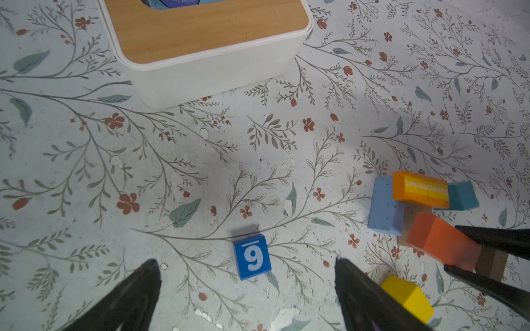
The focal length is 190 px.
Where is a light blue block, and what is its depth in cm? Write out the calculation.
Pixel: (387, 209)
Endpoints: (384, 233), (392, 180)
Size in the image = sqrt((392 - 384)**2 + (233 - 180)**2) = 54 px
Physical size ~ 5.6 cm
Distance from the camera = focal length * physical size / size in the image = 190 * 5.6 / 54 = 19.7 cm
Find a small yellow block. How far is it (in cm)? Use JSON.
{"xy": [405, 292], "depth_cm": 18.5}
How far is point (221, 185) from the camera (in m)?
0.191
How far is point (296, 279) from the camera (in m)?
0.189
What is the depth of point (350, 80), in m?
0.258
